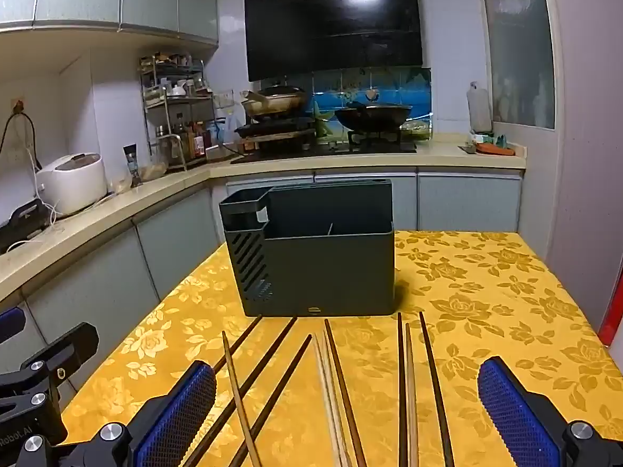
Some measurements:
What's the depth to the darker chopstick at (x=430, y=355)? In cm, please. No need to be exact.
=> 35 cm.
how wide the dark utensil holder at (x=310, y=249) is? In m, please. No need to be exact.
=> 0.21 m.
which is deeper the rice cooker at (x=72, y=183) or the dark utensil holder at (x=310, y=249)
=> The rice cooker.
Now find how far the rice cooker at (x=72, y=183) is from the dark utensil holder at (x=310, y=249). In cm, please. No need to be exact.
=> 102 cm.
